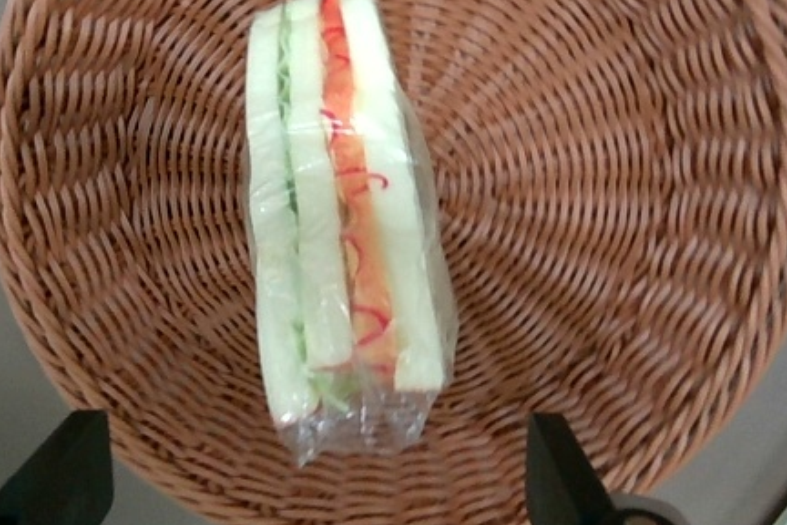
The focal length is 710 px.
The sandwich doesn't move. Which way, right or left, does the basket at column 607, row 115 need to travel in the image to reach it?
left
To get the basket at column 607, row 115 to the sandwich, which way does it have to go in the frame: down or up?
down
